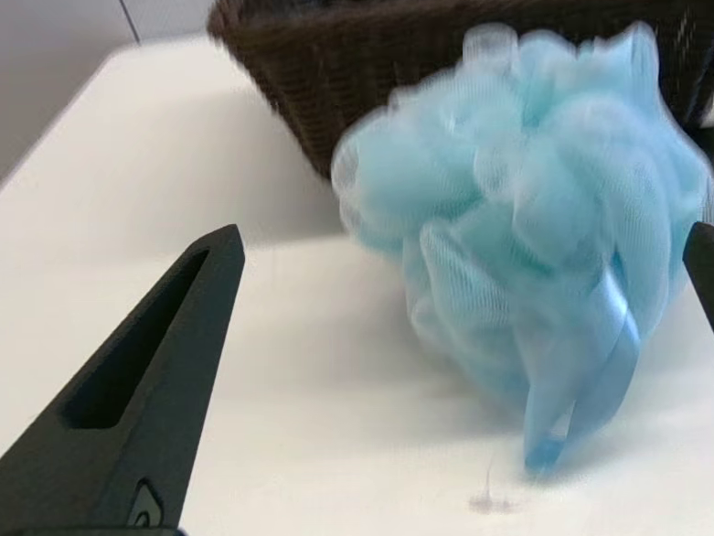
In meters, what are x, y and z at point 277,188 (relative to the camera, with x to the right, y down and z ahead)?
(-0.049, -0.050, 0.380)

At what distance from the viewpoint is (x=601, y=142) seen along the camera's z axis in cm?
18.0

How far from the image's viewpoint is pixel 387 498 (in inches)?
8.45

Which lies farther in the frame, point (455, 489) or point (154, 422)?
point (455, 489)

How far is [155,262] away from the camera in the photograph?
0.35m

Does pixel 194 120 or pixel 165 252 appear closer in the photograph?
pixel 165 252

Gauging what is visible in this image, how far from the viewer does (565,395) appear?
0.20m

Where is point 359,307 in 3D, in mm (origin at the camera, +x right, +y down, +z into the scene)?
(2, 19, 288)

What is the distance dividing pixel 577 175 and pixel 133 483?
0.15m

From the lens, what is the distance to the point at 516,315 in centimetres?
19.8

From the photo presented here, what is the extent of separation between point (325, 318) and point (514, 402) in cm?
10.2

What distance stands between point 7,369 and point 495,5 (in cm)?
29.0

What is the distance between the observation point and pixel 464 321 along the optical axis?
20.3 centimetres

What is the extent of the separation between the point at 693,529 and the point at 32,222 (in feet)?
1.32

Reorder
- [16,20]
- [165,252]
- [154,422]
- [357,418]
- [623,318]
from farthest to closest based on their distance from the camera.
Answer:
1. [16,20]
2. [165,252]
3. [357,418]
4. [623,318]
5. [154,422]

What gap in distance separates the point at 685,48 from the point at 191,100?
37.4cm

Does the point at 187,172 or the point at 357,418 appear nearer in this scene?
the point at 357,418

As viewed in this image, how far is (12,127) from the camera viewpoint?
0.66 metres

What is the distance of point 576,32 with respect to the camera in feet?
0.91

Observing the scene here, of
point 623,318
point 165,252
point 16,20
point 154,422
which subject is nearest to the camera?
point 154,422

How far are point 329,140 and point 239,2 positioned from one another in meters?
0.09

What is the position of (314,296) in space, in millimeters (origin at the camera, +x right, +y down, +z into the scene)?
(-20, 14, 301)

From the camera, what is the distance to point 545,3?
10.45 inches
